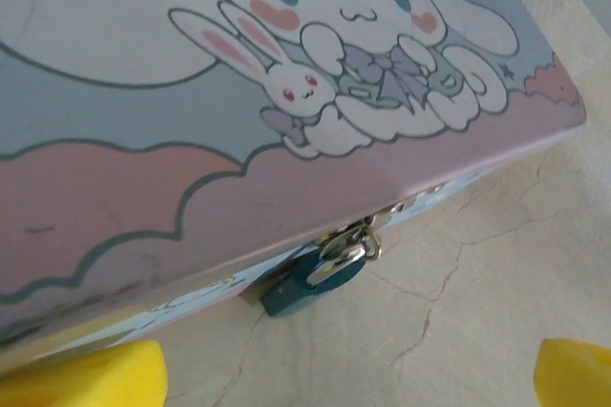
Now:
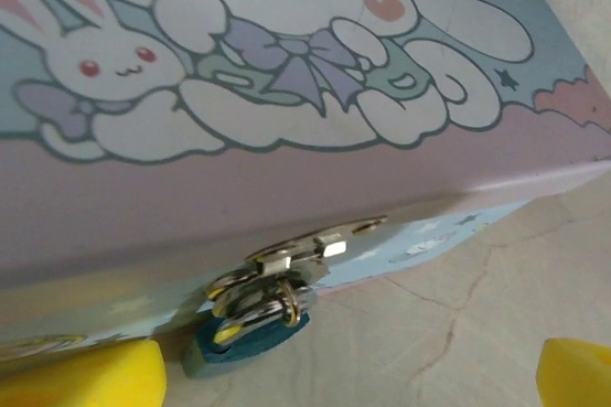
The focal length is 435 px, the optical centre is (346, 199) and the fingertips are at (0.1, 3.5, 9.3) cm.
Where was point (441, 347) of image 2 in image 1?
[419, 334]
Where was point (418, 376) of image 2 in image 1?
[399, 360]
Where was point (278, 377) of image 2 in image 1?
[280, 364]
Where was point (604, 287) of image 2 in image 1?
[558, 280]
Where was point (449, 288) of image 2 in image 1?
[426, 282]
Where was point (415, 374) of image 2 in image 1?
[397, 358]
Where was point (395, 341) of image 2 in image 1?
[380, 329]
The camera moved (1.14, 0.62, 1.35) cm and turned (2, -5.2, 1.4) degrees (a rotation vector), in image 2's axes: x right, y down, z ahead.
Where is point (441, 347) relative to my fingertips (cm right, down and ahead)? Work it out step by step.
Match in image 1: (419, 334)
Lens distortion: small
Corrected for the turn = (419, 334) rotated by (-2, 5.2, -1.4) degrees = (465, 351)
Parallax in x = 465 - 441 = 24 px
Pixels from centre = 465 - 346 = 119 px
Depth = (focal length * move right - pixels from centre * move ahead) / parallax = (435 * 1.14 - 119 * 1.35) / 24 = (495.9 - 160.65) / 24 = 335.25 / 24 = 14.0 cm
Right of the camera = (x - centre x) * depth / focal length = (441 - 346) * 14.0 / 435 = 3.1 cm
Down from the camera = (y - centre y) * depth / focal length = (347 - 199) * 14.0 / 435 = 4.8 cm
From the fingertips = (right, down, depth) - fingertips = (3.1, 4.8, 14.0) - (0.1, 3.5, 9.3) = (3.0, 1.3, 4.7) cm
Between the fingers? no
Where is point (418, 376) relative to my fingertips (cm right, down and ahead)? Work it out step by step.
Match in image 1: (399, 360)
Lens distortion: small
Corrected for the turn = (399, 360) rotated by (-2, 5.2, -1.4) degrees = (445, 378)
Parallax in x = 445 - 418 = 27 px
Pixels from centre = 445 - 346 = 99 px
Depth = (focal length * move right - pixels from centre * move ahead) / parallax = (435 * 1.14 - 99 * 1.35) / 27 = (495.9 - 133.65) / 27 = 362.25 / 27 = 13.4 cm
Right of the camera = (x - centre x) * depth / focal length = (418 - 346) * 13.4 / 435 = 2.2 cm
Down from the camera = (y - centre y) * depth / focal length = (376 - 199) * 13.4 / 435 = 5.5 cm
From the fingertips = (right, down, depth) - fingertips = (2.2, 5.5, 13.4) - (0.1, 3.5, 9.3) = (2.1, 2.0, 4.1) cm
Between the fingers? no
